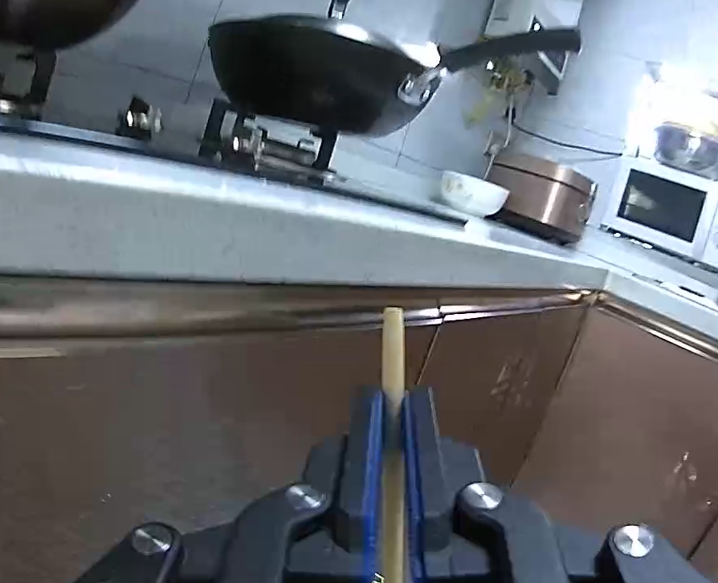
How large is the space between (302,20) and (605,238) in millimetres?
1235

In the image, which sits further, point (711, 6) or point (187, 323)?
point (711, 6)

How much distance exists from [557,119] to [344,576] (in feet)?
5.498

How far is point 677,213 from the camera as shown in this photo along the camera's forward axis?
4.026 feet

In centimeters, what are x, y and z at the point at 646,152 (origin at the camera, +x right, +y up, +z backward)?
(89.5, 43.2, -131.1)

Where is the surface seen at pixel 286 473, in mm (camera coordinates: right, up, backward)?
(-59, -146, -374)

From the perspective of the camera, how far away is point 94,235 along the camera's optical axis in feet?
0.633

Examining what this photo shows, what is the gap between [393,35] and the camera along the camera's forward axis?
1033 mm

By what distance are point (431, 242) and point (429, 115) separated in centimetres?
95.7

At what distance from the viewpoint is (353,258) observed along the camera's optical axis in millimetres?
324

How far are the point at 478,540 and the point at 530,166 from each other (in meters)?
1.339

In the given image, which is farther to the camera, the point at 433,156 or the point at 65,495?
the point at 433,156

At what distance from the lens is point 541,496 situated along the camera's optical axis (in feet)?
3.230

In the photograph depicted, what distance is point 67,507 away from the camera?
0.756ft

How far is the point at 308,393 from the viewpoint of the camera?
354 millimetres

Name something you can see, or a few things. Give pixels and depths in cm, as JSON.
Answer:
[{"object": "wooden chopstick", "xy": [393, 348], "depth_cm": 13.4}]

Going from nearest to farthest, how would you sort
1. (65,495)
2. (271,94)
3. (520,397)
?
(65,495), (271,94), (520,397)

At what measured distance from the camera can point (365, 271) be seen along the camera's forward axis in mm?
339
